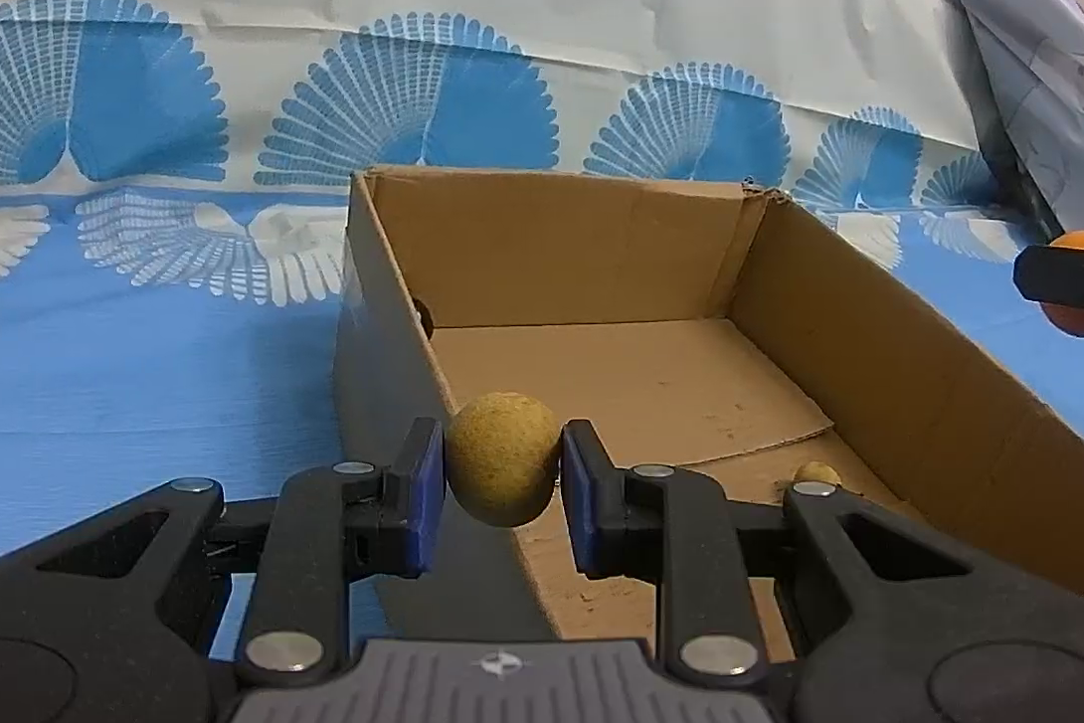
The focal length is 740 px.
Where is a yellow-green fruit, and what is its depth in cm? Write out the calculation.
Location: (502, 444)
Edges: (493, 525), (507, 392)
Span in pixels = √((507 − 493)² + (525 − 392)²) = 134 px
Actual span ≈ 2.7 cm
Depth = focal length × actual span / span in pixels = 740 × 2.7 / 134 = 14.9 cm
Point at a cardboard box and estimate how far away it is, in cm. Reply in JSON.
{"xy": [712, 327], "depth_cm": 50.4}
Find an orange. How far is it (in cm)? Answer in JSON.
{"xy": [1076, 322], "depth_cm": 19.1}
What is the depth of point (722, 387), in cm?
44.3
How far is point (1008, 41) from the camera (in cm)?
86.3
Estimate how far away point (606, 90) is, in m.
0.693
